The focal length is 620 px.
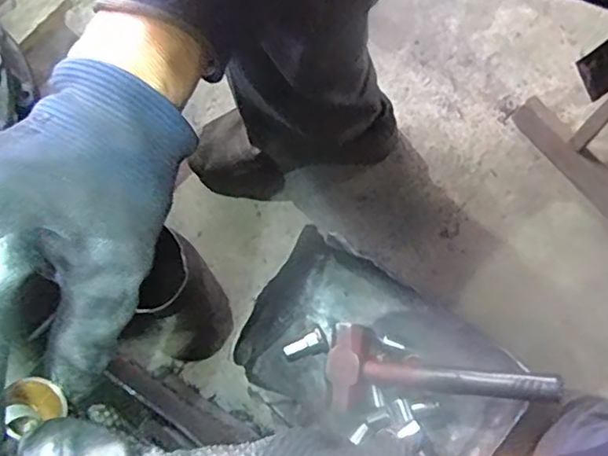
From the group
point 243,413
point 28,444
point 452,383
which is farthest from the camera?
point 243,413

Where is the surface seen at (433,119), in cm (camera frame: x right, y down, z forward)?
(16.5, -13.9, 79.8)

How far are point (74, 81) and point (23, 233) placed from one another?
0.074 metres

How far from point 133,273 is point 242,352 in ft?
1.586

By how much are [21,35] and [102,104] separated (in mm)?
584

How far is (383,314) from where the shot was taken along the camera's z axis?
2.395 feet

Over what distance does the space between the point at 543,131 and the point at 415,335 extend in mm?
303

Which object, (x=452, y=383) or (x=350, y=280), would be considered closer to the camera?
(x=452, y=383)

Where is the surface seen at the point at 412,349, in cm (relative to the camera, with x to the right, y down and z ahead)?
(12.3, 13.7, 70.3)

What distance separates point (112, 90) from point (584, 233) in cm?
64.7

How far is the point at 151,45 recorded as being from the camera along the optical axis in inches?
10.28

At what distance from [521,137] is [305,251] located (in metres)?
0.306

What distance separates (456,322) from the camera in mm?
715

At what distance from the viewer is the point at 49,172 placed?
0.224 m

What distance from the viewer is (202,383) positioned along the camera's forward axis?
2.434 feet

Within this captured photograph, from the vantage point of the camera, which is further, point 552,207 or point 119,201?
point 552,207

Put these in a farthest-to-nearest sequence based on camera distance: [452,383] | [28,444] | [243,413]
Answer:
[243,413]
[452,383]
[28,444]

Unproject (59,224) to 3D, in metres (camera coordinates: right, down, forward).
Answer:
(-0.089, -0.001, 0.226)

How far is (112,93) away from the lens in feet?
0.808

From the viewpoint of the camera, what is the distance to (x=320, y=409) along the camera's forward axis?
2.321ft

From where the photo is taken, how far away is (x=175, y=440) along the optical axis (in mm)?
668

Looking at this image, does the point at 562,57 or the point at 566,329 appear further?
the point at 562,57

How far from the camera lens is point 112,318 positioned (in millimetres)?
252
